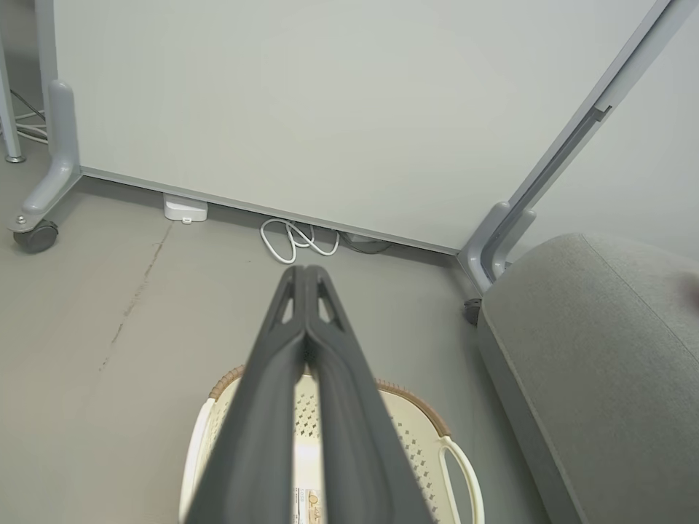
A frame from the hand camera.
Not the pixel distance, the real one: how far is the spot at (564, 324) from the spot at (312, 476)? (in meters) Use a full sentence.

The distance separating the spot at (564, 324) and the spot at (312, 476) is roughly 0.426m.

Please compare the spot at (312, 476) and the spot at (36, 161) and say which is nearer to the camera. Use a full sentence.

Between the spot at (312, 476) and the spot at (36, 161), the one closer to the camera is the spot at (312, 476).

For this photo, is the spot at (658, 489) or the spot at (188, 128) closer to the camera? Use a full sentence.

Weighing the spot at (658, 489) against the spot at (188, 128) for camera distance, the nearer is the spot at (658, 489).

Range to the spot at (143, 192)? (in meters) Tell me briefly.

The camera is separated from the spot at (143, 192) by 0.793m.

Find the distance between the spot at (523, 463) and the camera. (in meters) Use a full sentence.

The camera sees the spot at (523, 463) at a depth of 0.647m.

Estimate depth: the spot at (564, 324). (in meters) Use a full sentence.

The range from the camera to the spot at (564, 324) is 0.562m.

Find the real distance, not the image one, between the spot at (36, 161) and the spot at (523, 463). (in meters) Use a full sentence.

The distance from the spot at (36, 161) to the spot at (523, 463) is 1.190m.

